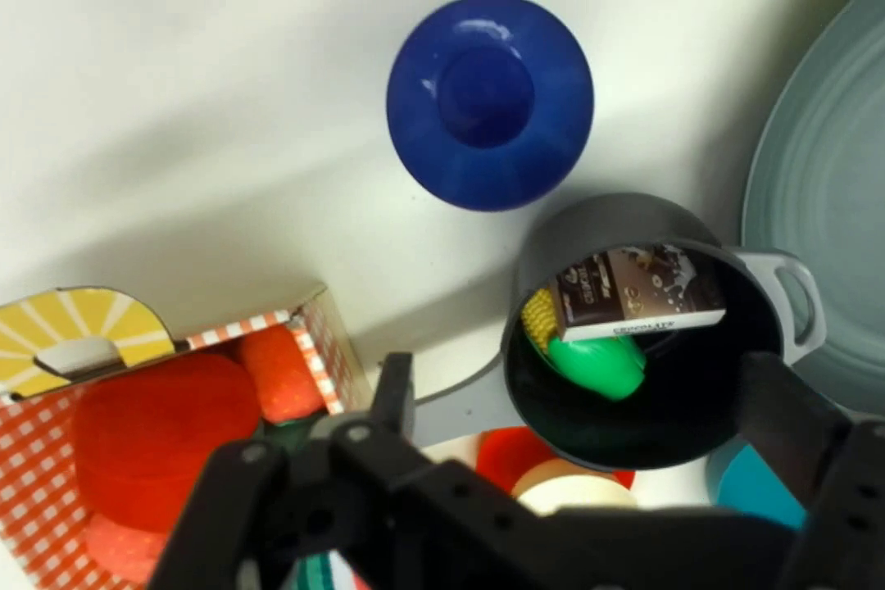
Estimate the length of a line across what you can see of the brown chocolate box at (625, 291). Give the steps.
Real size ≈ 7.6 cm
Opposite edges: (552, 300), (715, 280)
Size in pixels = sqrt((715 - 552)^2 + (300 - 280)^2) = 164 px
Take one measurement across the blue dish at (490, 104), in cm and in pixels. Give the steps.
Real size ≈ 7.6 cm
Opposite edges: (387, 105), (592, 105)
Size in pixels = 592 - 387 = 205 px
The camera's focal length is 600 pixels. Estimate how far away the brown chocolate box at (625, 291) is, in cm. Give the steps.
Distance from the camera = focal length * real size / size in pixels = 600 * 7.6 / 164 = 27.8 cm
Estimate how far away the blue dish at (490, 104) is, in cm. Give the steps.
Distance from the camera = focal length * real size / size in pixels = 600 * 7.6 / 205 = 22.2 cm
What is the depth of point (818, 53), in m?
0.256
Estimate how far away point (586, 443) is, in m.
0.288
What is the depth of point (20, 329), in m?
0.227
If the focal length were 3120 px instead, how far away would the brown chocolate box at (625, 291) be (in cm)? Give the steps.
Distance from the camera = focal length * real size / size in pixels = 3120 * 7.6 / 164 = 144.6 cm
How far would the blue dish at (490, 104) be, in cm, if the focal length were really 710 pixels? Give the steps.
Distance from the camera = focal length * real size / size in pixels = 710 * 7.6 / 205 = 26.3 cm
